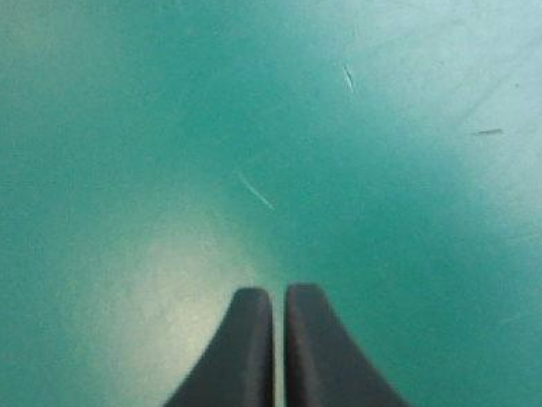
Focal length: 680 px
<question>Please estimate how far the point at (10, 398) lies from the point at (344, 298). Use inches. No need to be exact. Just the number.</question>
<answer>6</answer>
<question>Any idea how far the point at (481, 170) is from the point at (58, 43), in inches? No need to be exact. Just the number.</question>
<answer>7</answer>
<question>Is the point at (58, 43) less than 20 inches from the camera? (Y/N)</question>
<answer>Y</answer>
